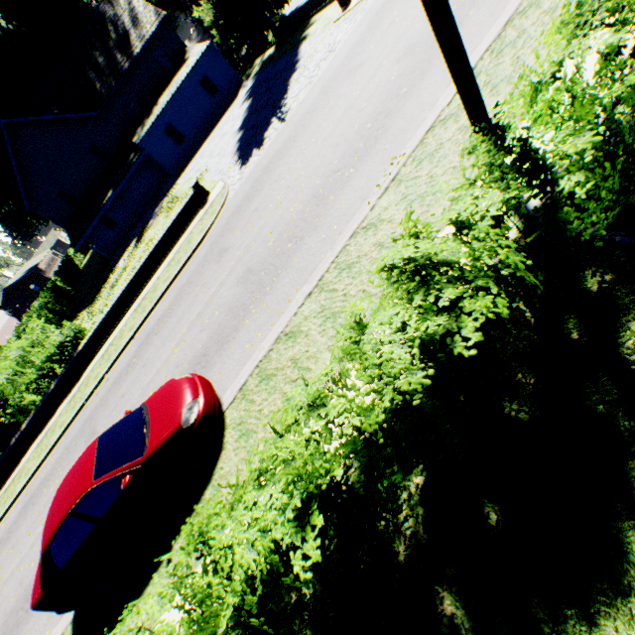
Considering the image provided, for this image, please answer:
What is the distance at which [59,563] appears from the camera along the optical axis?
5727mm

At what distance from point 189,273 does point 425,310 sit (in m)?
12.0

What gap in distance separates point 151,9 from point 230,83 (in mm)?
9555

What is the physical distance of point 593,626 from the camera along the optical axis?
7.91 feet

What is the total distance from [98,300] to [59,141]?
600 inches

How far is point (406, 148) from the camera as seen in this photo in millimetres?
6988

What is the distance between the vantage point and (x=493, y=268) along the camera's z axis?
2604 mm

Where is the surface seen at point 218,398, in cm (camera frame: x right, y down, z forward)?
(-225, 184, 722)

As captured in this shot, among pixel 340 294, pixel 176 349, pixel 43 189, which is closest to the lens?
pixel 340 294

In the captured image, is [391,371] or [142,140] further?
[142,140]

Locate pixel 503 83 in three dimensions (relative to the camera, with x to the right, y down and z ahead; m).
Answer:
(3.36, -4.22, 5.73)

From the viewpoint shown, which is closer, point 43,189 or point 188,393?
point 188,393

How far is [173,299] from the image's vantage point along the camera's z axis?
12633mm

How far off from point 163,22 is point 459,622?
4001 centimetres

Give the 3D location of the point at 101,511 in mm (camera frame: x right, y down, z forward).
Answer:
(-3892, 3499, 5727)

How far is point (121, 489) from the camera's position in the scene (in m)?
5.73

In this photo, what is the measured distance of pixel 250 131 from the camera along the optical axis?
17.4 meters

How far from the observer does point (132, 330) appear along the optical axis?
13.9m

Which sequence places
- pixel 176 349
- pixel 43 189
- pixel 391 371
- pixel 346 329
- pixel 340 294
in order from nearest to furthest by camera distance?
pixel 391 371 → pixel 346 329 → pixel 340 294 → pixel 176 349 → pixel 43 189

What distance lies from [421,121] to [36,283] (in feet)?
283

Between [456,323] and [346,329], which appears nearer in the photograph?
[456,323]

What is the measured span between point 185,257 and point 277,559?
13.5m

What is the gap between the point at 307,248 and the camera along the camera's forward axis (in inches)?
305
